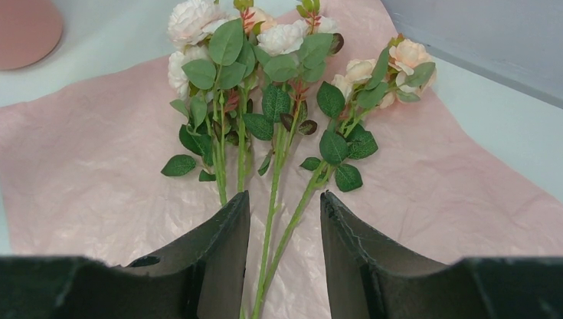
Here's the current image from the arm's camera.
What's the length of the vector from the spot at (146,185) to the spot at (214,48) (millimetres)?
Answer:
171 mm.
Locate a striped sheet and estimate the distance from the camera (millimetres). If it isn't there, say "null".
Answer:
null
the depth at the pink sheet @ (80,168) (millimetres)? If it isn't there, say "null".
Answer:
383 mm.
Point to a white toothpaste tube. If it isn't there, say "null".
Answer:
null
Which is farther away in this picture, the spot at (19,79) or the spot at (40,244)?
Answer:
The spot at (19,79).
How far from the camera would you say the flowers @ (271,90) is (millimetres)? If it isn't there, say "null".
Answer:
384 mm.
